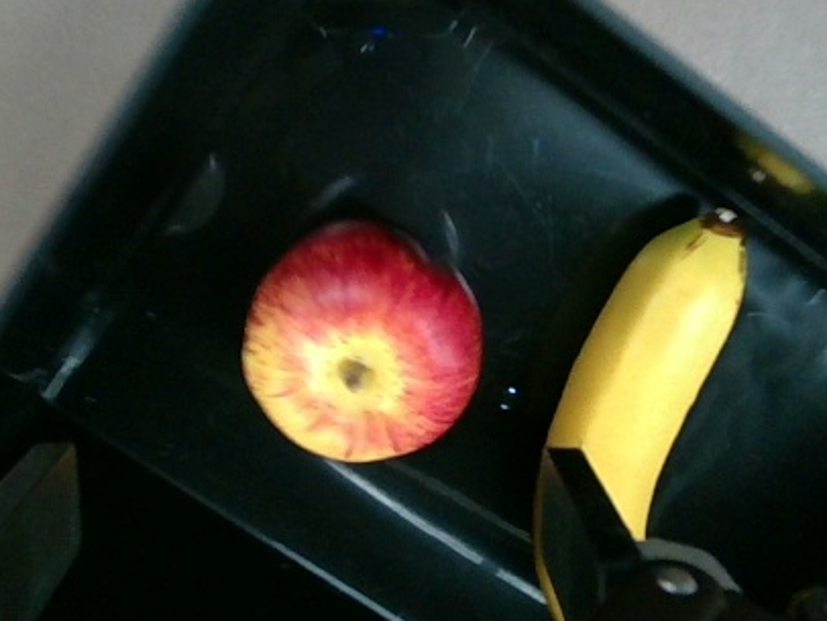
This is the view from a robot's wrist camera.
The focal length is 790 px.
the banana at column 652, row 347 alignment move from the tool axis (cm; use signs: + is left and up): -10.6, +0.4
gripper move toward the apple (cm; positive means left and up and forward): -1.2, +1.5, +6.7
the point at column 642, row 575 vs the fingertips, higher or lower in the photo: lower
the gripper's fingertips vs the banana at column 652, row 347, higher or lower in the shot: lower
